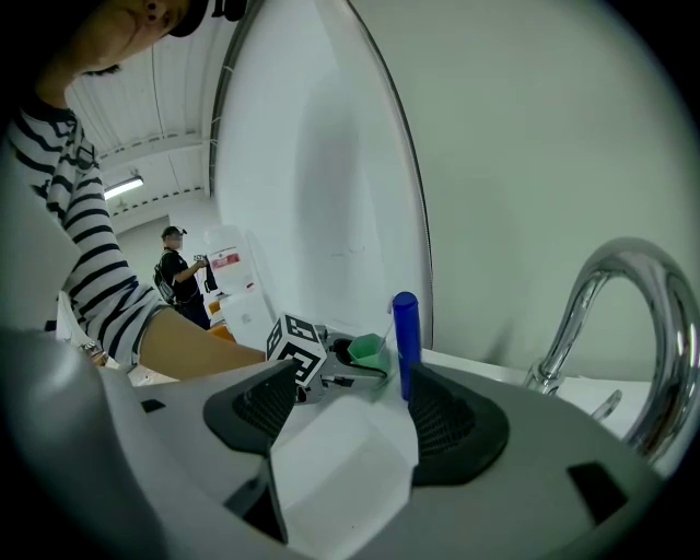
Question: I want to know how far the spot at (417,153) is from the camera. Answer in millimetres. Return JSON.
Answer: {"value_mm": 312}

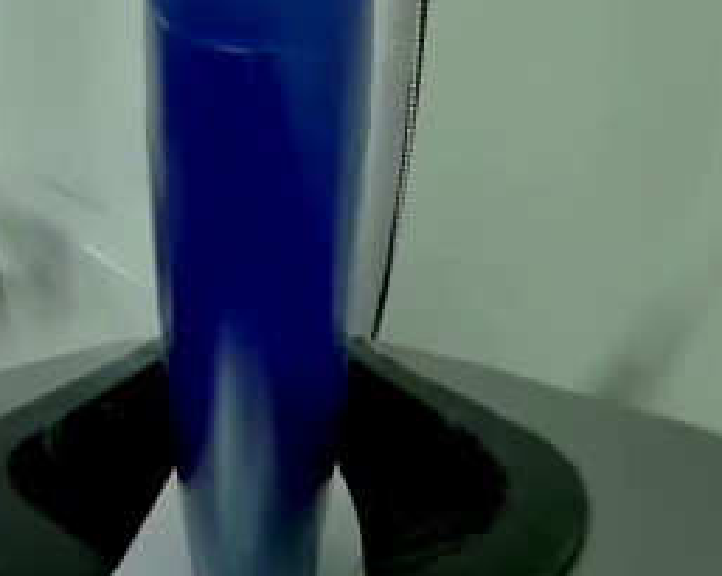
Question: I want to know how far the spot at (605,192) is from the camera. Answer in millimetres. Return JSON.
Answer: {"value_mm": 245}

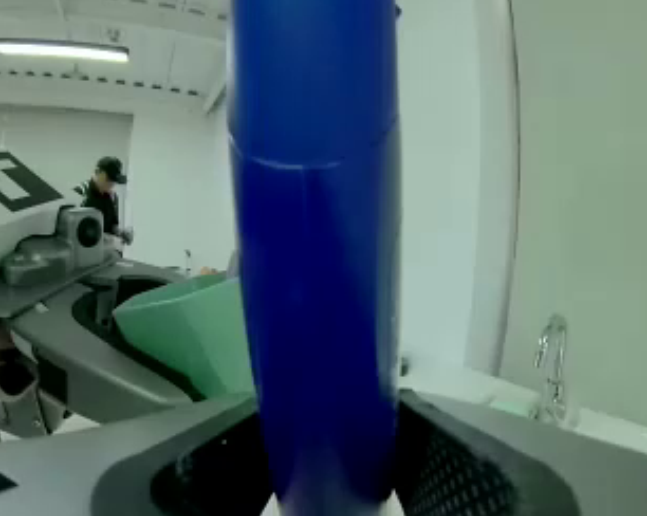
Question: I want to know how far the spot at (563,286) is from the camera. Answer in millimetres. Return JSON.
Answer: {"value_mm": 688}

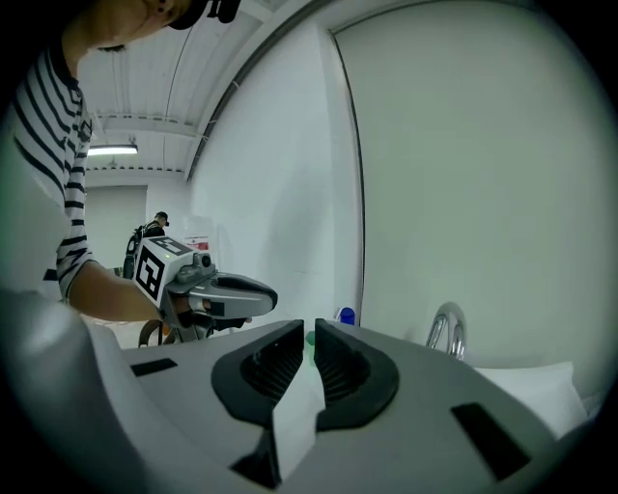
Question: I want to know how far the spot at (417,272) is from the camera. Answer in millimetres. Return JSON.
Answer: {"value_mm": 385}

